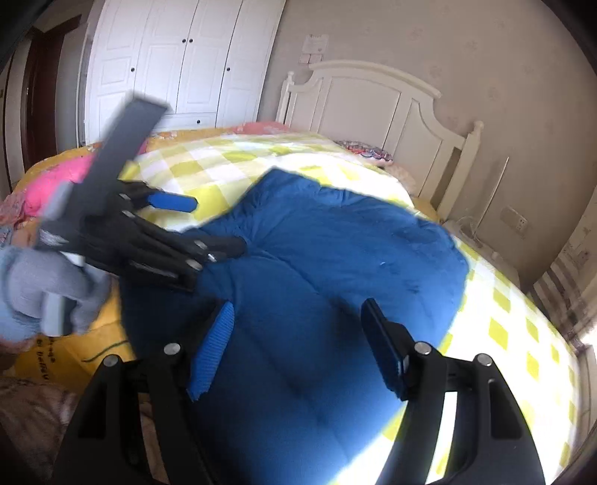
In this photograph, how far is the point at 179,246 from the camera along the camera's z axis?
128 mm

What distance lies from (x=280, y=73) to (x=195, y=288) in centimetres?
210.9

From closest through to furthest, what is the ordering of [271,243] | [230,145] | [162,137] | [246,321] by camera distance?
[246,321], [271,243], [230,145], [162,137]

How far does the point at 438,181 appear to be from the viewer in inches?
39.68

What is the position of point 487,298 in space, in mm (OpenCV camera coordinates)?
(333, 92, 300)

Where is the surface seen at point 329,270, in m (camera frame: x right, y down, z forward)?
(0.020, 0.015, 0.149)

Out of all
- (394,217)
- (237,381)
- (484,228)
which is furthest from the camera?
(484,228)

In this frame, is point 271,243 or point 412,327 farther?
point 271,243

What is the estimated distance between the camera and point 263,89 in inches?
70.74

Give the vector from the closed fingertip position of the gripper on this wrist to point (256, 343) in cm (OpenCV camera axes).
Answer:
(-2.2, 1.2, -2.1)

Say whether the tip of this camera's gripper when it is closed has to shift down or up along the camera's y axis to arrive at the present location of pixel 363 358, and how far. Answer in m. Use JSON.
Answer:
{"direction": "down", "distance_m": 0.021}

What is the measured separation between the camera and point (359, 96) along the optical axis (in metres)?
1.17

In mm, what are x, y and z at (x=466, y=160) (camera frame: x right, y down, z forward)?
(820, -418, 848)

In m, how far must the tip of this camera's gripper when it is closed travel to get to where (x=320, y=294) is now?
0.02

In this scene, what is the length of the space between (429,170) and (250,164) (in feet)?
3.39

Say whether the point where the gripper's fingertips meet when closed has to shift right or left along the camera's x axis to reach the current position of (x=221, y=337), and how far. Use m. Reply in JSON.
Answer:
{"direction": "left", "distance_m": 0.034}

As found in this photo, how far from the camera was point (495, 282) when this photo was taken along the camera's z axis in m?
0.34

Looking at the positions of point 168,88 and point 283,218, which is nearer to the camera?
point 283,218

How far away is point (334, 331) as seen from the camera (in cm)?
11.7

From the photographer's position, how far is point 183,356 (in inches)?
2.61

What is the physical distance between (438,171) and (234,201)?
1.11m

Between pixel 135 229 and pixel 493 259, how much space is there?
1168mm

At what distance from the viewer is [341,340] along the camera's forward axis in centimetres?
11.3

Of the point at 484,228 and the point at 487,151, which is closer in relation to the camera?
the point at 487,151

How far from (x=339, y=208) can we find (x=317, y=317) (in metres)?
0.12

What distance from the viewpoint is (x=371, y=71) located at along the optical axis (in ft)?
3.41

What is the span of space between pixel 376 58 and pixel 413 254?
1.48m
